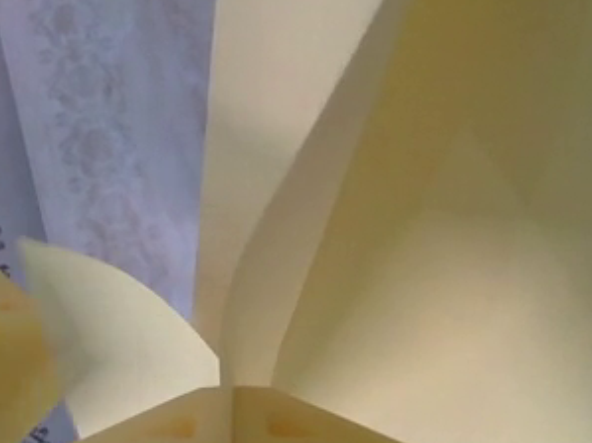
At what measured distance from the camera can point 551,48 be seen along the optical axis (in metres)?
0.091

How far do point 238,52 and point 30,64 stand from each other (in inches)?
14.27

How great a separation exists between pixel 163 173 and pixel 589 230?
0.184m

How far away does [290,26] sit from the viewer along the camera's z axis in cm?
14.3

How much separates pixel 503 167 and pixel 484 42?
0.054ft

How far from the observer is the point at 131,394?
14.5 cm

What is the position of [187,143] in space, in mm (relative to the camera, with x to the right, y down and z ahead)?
(-32, -23, 227)

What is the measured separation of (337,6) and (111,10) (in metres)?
0.163

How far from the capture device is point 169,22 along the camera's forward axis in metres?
0.215

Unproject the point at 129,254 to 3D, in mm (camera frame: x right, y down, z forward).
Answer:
(-73, 14, 339)

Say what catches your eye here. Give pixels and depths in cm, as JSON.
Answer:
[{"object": "sheet", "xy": [490, 88], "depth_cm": 10.2}]

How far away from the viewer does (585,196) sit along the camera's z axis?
9.4 centimetres

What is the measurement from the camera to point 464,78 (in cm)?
10.5

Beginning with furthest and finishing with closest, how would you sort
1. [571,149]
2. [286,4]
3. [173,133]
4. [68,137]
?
[68,137] → [173,133] → [286,4] → [571,149]

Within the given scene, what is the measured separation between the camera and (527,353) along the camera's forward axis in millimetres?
110

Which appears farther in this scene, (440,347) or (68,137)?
(68,137)

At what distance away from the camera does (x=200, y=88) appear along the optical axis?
0.672ft

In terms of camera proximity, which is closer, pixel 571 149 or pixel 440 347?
pixel 571 149
